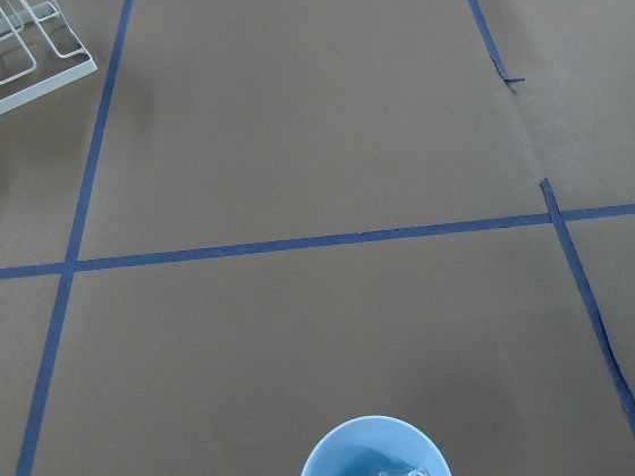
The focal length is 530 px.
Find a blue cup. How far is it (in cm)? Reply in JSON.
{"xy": [371, 451], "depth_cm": 29.8}
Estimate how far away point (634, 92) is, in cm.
52.5
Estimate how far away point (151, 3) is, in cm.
61.5
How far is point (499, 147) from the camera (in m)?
0.49
